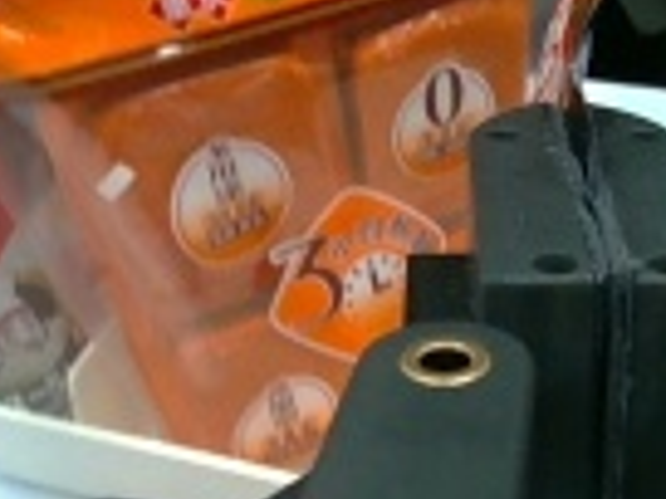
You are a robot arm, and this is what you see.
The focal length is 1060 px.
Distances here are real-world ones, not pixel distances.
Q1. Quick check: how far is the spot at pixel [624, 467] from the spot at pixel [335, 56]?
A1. 8 inches

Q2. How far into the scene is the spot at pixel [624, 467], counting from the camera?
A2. 3 inches

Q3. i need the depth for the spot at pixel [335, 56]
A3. 11 inches

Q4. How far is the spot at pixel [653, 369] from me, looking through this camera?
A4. 3 inches

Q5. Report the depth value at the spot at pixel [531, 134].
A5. 5 inches

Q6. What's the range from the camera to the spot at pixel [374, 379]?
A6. 3 inches

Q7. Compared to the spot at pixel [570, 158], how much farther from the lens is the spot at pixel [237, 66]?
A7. 6 inches

